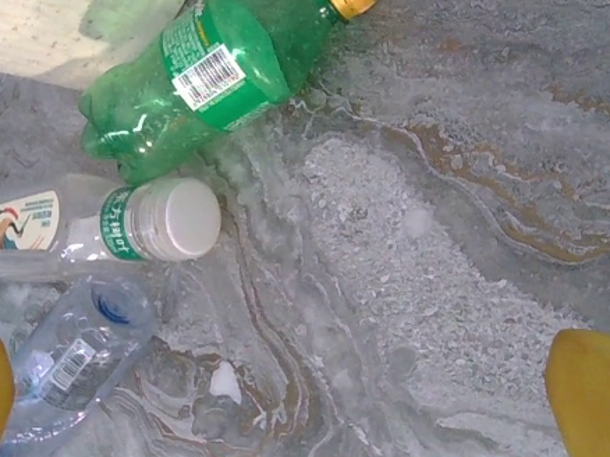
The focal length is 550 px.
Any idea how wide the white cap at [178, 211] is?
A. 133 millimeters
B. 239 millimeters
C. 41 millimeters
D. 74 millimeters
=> C
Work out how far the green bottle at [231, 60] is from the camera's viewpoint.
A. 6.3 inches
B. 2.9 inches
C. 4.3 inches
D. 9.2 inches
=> D
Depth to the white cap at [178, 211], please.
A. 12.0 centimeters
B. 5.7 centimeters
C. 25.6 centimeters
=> C
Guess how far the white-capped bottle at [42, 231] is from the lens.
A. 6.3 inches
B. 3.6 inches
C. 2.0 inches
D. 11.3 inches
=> D
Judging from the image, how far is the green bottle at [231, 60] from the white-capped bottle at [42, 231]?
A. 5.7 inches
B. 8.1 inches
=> A
